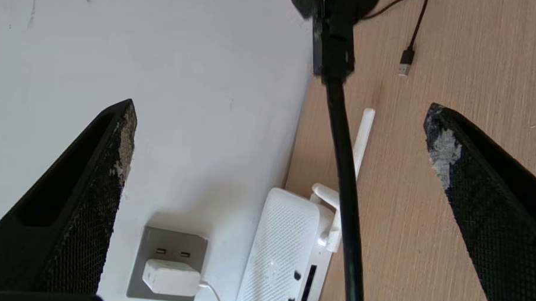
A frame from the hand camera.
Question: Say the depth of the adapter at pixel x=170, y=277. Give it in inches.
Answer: 18.2in

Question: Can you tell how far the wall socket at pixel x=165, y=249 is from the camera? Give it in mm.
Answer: 495mm

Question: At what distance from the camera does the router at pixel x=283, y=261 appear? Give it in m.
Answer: 0.483m

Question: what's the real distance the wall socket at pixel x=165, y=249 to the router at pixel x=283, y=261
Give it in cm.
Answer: 15.2cm

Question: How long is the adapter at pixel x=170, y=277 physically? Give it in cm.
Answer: 7.1cm

